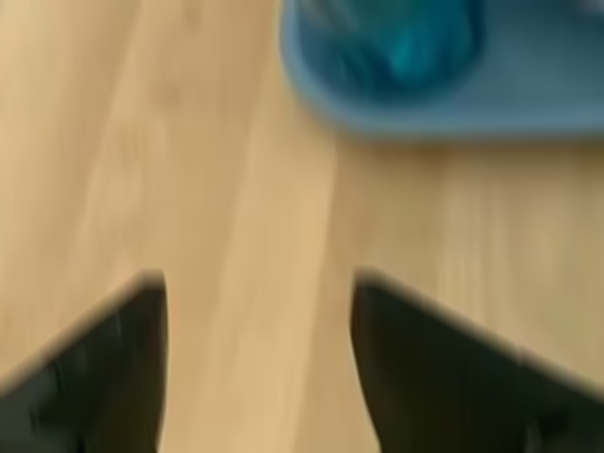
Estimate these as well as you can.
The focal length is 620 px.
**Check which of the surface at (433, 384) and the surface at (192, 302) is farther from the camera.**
The surface at (192, 302), by depth.

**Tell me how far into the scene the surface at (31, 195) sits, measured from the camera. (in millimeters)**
Approximately 344mm.

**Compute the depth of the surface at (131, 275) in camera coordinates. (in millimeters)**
About 303mm.

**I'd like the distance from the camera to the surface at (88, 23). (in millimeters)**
Somewhere near 373mm.

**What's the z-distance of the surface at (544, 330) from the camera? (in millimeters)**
234mm or so.

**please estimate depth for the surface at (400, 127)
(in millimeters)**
About 253mm.

